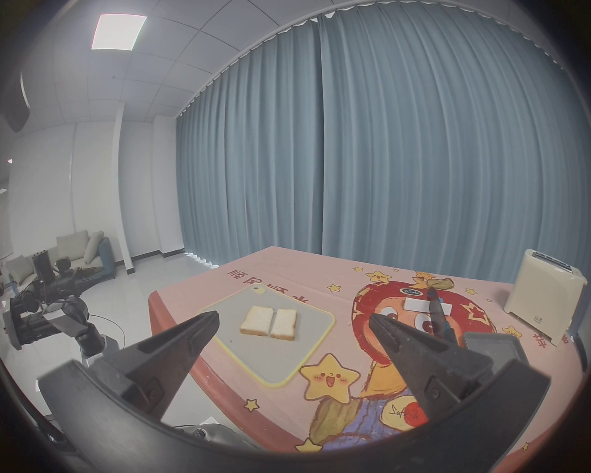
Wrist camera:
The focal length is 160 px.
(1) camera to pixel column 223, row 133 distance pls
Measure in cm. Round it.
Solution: approximately 162 cm
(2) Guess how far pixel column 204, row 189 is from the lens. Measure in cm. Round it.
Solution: approximately 204 cm
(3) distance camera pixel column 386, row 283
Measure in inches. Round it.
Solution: approximately 17 in
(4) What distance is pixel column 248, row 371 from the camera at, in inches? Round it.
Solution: approximately 8 in
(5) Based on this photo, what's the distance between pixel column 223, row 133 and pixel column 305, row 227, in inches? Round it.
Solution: approximately 61 in
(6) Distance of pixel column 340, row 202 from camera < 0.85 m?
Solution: no
